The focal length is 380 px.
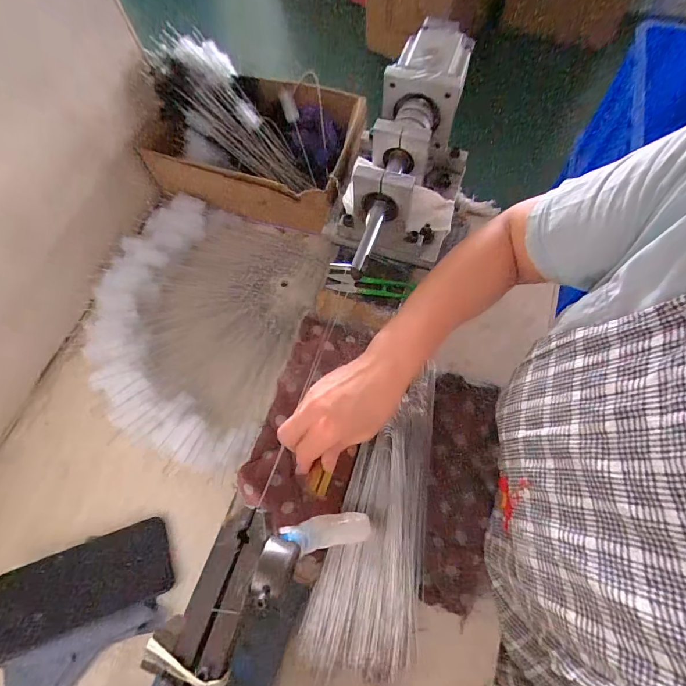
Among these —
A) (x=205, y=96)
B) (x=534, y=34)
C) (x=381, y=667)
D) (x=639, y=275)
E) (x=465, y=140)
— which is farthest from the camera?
(x=205, y=96)

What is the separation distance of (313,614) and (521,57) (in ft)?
2.000

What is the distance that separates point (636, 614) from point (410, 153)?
42.0 centimetres

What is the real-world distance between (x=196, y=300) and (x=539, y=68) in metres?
0.486

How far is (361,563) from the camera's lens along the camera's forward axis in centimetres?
37.3

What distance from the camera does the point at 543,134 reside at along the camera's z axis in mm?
499

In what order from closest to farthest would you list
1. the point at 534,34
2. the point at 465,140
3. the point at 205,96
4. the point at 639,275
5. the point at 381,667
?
the point at 639,275 → the point at 381,667 → the point at 534,34 → the point at 465,140 → the point at 205,96

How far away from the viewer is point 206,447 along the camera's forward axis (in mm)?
429

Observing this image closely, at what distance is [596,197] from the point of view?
26.8 centimetres

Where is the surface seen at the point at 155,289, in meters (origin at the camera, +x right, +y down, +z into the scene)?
(-0.245, -0.069, 0.503)

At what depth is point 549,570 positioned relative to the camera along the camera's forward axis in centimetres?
23.4

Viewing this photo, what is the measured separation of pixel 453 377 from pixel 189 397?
0.318 metres

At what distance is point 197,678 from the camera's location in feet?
0.765

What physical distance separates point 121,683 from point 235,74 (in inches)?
29.46

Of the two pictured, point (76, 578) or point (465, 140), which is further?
point (465, 140)

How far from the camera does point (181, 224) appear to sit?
54.4cm

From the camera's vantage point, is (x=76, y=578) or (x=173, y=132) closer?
(x=76, y=578)

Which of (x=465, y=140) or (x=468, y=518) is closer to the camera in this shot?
(x=468, y=518)

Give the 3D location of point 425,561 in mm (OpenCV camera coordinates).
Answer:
(87, 231, 391)

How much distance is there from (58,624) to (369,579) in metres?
0.307

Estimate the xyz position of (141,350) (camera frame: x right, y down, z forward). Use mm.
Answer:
(-242, 10, 461)

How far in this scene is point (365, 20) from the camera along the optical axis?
530 millimetres

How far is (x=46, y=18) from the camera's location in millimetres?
405
